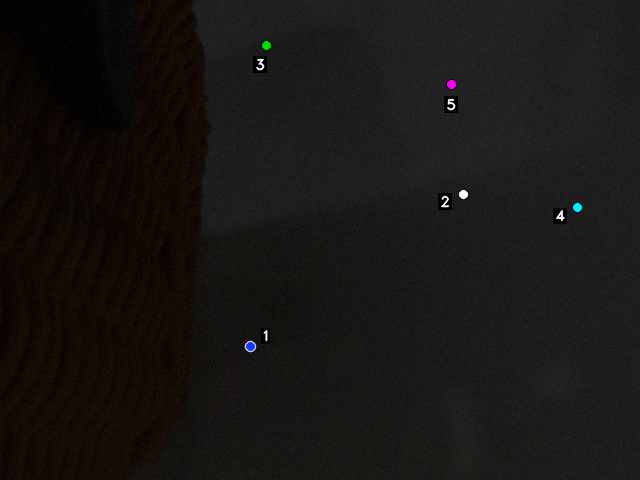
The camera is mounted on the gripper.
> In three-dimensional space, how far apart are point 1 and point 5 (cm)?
12.6cm
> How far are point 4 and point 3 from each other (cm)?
14.8cm
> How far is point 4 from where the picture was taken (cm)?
21.8cm
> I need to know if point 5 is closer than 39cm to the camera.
yes
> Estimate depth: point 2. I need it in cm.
23.3cm
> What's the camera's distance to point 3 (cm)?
28.3cm
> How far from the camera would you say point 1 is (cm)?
24.6cm
